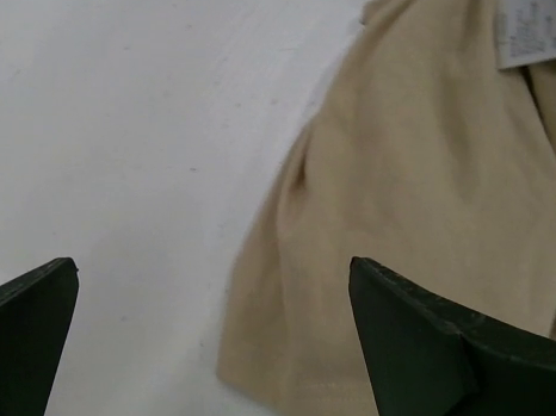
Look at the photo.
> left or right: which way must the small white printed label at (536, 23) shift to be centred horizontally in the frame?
Left.
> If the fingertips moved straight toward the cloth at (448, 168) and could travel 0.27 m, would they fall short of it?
No.
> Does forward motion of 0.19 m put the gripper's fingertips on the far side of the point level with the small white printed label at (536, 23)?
Yes.
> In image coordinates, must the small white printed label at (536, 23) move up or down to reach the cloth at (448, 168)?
Down.
